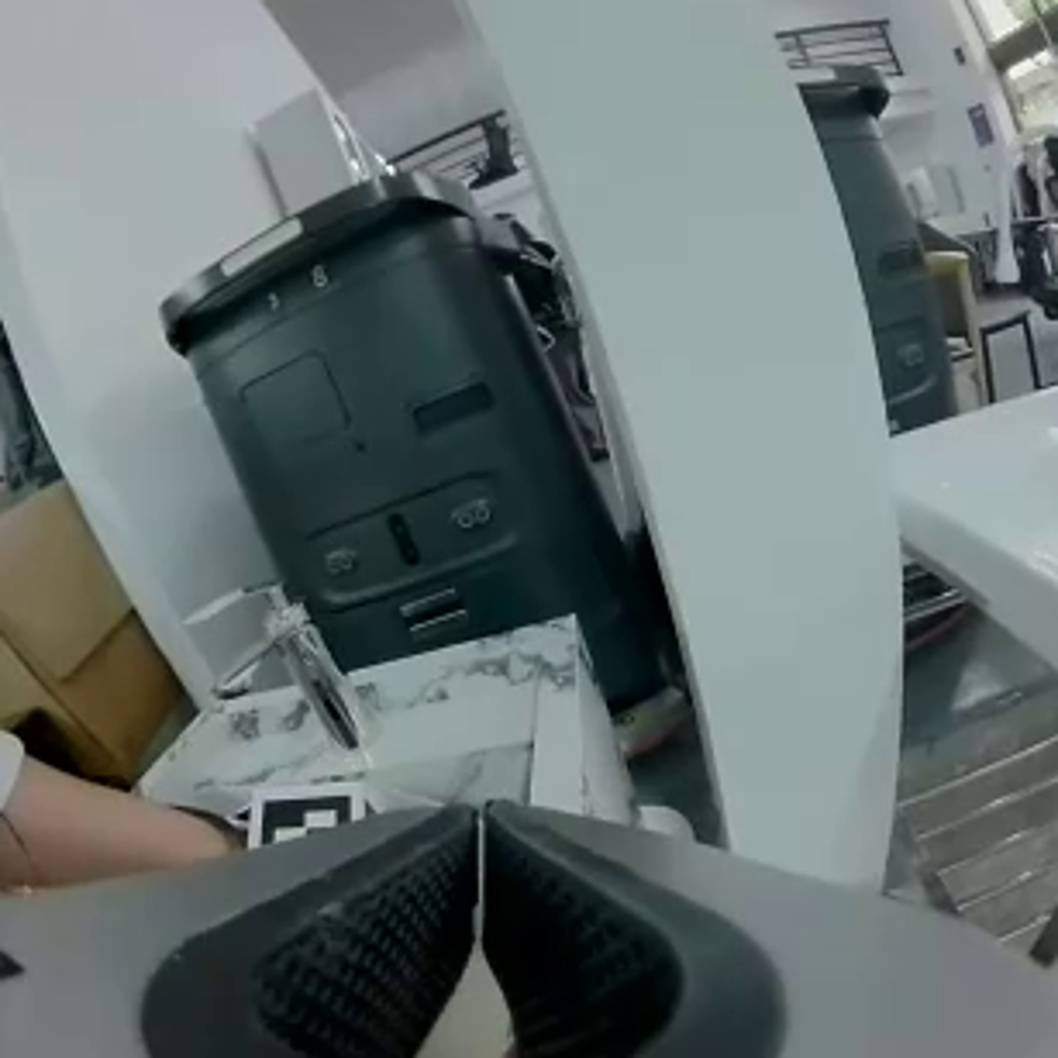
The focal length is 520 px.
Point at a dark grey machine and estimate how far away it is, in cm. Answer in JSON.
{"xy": [404, 446], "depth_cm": 76.2}
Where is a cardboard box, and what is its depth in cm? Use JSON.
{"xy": [22, 625], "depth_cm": 65.3}
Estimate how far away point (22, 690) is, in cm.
69.5
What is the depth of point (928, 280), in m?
0.675
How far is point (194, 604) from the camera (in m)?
0.892
